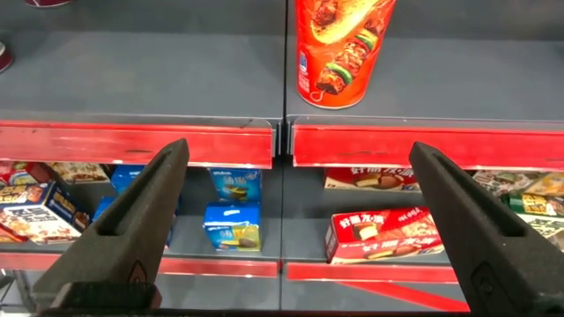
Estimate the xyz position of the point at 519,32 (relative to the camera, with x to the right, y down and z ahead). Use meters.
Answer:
(0.269, -0.142, 0.322)

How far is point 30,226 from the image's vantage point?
0.514 meters

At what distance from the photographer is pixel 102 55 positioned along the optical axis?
315 mm

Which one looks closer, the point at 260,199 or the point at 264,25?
the point at 264,25

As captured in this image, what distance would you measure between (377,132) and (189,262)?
465 millimetres

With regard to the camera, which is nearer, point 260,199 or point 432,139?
point 432,139

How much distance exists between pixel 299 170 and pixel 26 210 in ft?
1.667

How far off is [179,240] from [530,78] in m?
0.586

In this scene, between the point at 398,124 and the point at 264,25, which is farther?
the point at 264,25

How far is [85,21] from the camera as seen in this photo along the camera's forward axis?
1.178ft

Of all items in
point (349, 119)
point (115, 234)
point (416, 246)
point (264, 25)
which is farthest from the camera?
point (416, 246)

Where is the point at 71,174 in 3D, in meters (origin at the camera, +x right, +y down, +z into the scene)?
(-0.449, 0.036, 0.616)

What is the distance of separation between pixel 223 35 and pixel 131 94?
12.4 cm

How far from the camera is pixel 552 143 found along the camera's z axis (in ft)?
0.805

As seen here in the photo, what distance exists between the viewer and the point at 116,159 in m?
0.269

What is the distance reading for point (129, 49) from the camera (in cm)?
32.0

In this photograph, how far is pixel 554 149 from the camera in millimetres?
247

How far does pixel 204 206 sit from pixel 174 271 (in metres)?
0.140

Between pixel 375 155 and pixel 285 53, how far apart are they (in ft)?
0.477

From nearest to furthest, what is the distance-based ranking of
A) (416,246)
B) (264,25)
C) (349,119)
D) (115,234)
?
(115,234) < (349,119) < (264,25) < (416,246)

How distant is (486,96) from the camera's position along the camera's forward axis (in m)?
0.260

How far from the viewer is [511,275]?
0.069 metres

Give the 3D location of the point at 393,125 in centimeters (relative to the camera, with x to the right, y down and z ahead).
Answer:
(9.6, -2.8, 24.5)
